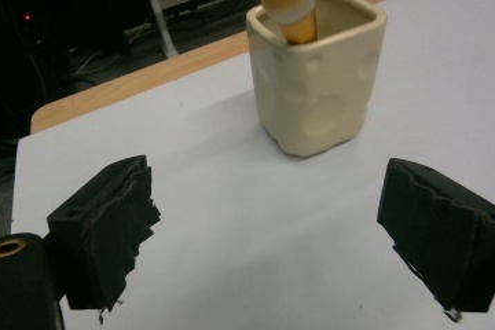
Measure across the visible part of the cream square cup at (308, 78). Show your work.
Actual span ≈ 9.7 cm
Opposite edges: (253, 83), (376, 72)
Span in pixels = √((376 - 253)² + (83 - 72)²) = 123 px
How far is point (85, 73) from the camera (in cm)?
175.5
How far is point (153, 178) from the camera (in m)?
0.279
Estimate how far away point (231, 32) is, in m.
1.759
